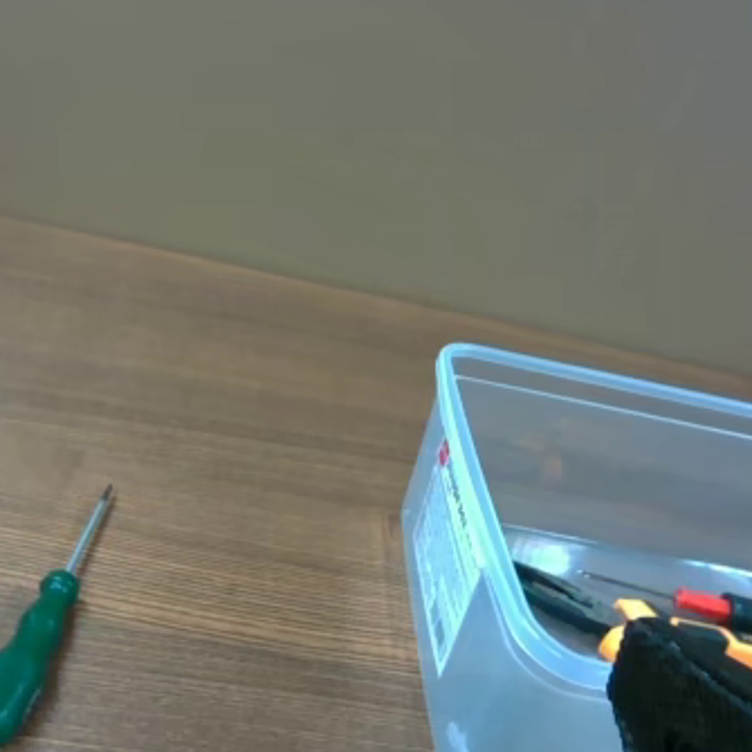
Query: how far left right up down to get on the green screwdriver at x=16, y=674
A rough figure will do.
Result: Left 0.09 meters, down 0.12 meters.
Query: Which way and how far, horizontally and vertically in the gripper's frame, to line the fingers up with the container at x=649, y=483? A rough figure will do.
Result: Right 0.19 meters, down 0.13 meters.
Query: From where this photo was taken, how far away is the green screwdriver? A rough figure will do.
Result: 0.25 meters.
